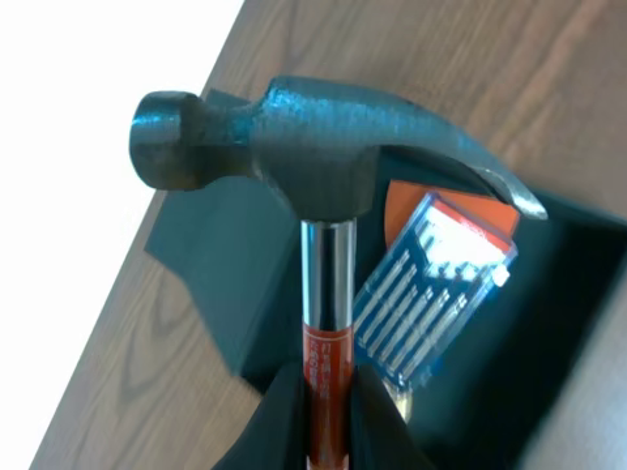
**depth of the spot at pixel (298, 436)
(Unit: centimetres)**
Estimated at 7.2 cm.

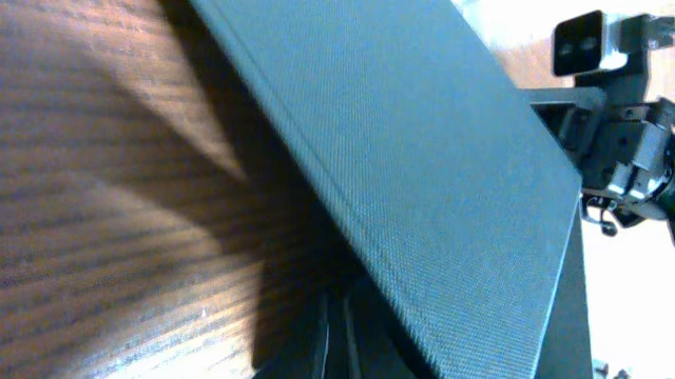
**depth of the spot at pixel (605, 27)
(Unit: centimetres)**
Estimated at 22.7 cm.

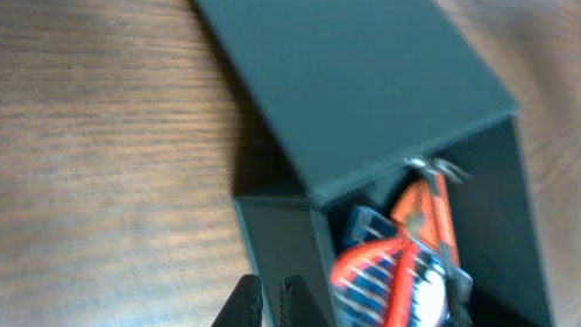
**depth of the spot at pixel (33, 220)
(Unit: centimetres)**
Estimated at 17.2 cm.

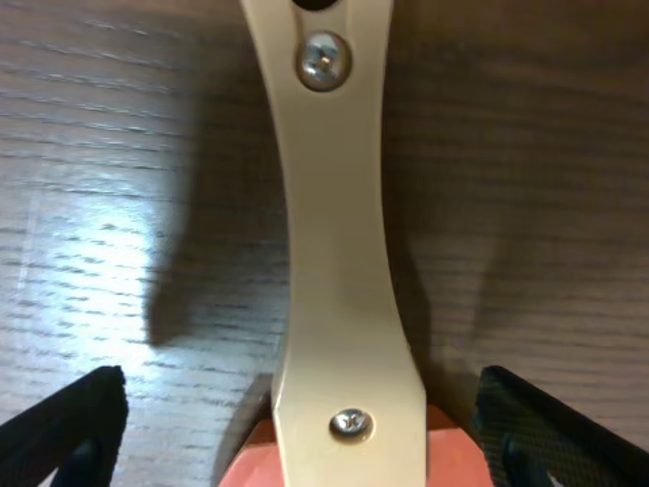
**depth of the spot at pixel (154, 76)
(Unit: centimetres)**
Estimated at 8.4 cm.

